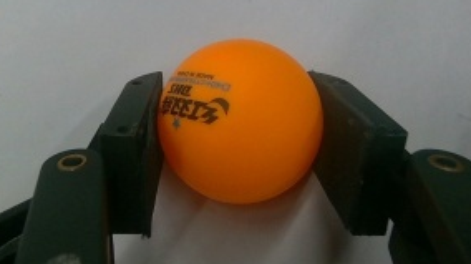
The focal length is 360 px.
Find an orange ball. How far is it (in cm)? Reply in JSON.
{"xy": [239, 110], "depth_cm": 6.4}
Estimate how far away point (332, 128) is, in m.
0.082
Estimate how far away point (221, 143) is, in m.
0.064
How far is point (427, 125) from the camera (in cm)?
11.1
